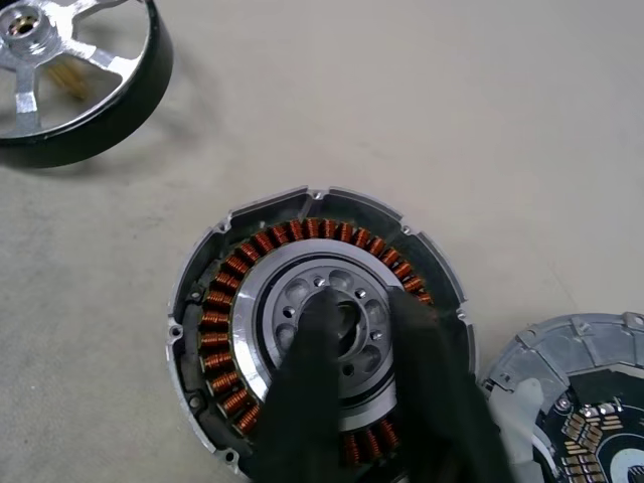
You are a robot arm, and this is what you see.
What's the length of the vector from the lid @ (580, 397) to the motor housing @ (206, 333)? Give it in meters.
Close to 0.110 metres.
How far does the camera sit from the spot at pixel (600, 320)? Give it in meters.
It's about 0.126 metres away.
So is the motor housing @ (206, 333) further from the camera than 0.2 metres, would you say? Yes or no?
no
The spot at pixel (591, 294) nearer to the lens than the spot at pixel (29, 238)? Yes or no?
no
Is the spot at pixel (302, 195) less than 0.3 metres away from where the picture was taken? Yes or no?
yes
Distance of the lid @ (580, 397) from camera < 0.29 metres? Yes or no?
yes
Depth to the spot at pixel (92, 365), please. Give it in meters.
It's 0.115 metres away.
